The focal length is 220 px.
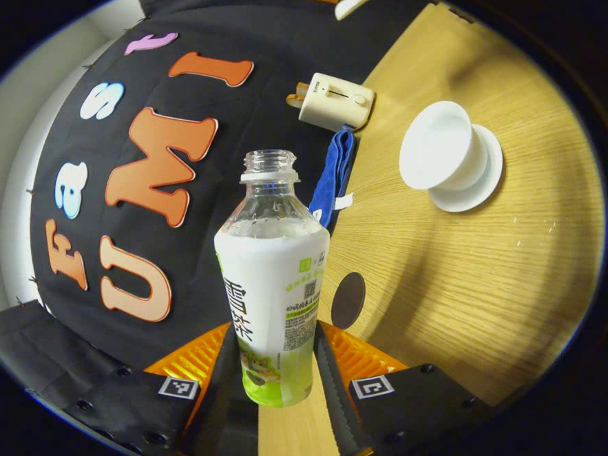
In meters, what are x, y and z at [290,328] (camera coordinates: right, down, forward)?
(-0.005, 0.057, 0.100)

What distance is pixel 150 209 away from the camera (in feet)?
1.683

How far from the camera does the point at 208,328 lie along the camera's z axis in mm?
578

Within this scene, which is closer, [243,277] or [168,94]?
[243,277]

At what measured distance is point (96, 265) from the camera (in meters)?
0.497

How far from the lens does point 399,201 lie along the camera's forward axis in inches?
10.31

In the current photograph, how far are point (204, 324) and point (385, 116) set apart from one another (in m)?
0.780

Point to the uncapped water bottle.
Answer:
[274, 280]

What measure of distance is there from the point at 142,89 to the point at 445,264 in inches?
36.58

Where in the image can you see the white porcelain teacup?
(443, 153)

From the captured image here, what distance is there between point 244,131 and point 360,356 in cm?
64.0

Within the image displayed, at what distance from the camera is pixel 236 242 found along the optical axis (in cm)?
8.9

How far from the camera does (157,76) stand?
45.9 cm

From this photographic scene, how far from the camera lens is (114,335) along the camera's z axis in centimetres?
50.4

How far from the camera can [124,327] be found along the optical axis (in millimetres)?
517

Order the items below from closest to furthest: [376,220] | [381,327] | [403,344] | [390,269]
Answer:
[403,344]
[381,327]
[390,269]
[376,220]

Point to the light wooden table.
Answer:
(474, 301)

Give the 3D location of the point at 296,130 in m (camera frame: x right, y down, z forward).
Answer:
(-0.014, -0.327, 0.594)

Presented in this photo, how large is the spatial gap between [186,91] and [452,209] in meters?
0.761

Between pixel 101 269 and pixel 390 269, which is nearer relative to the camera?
pixel 390 269

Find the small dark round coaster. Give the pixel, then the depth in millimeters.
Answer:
(348, 299), 299 millimeters
